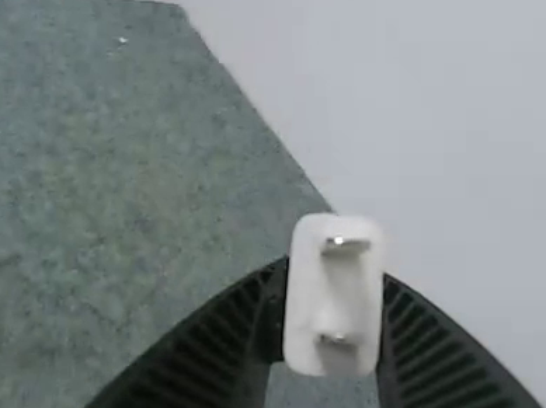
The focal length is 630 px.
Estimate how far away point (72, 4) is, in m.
0.594
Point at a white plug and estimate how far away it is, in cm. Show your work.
Pixel: (334, 262)
Endpoints: (329, 374), (340, 215)
Span in pixels = √((340 - 329)² + (374 - 215)²) = 159 px
True span ≈ 3.0 cm
Depth = focal length × true span / span in pixels = 630 × 3.0 / 159 = 11.9 cm
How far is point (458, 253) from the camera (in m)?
0.512
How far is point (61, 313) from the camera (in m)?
0.377
